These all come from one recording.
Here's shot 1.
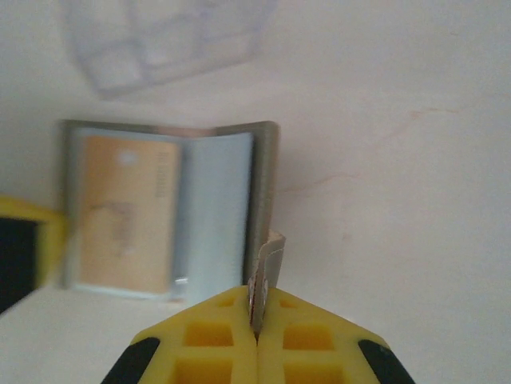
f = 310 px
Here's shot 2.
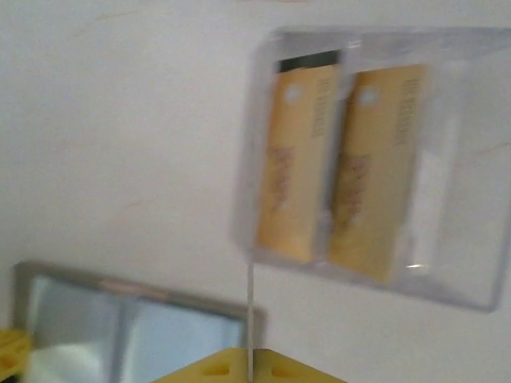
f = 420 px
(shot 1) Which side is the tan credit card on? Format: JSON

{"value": "left"}

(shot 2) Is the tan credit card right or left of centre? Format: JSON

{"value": "right"}

